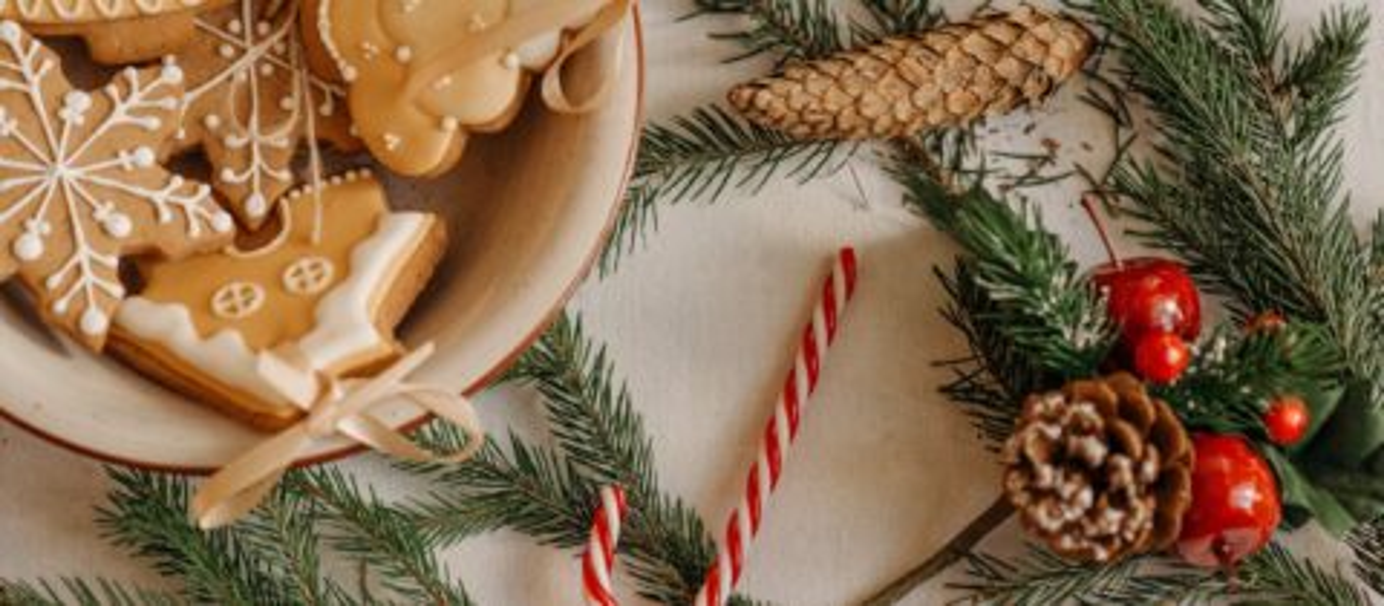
The true width of the pine cone near <1099, 468> is six centimetres.
At its longest, the twine bow near <335, 422> measures roughly eight centimetres.
The estimated depth of the cookie with white dot near <284, 304> from the camera is eighty-seven centimetres.
